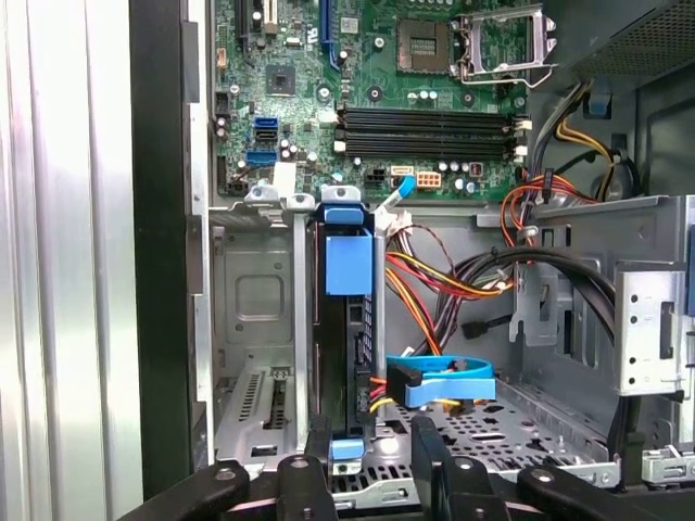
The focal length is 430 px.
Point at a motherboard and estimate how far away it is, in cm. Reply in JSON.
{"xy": [339, 91], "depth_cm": 32.3}
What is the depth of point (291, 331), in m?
0.34
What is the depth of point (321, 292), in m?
0.19
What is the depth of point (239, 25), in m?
0.30
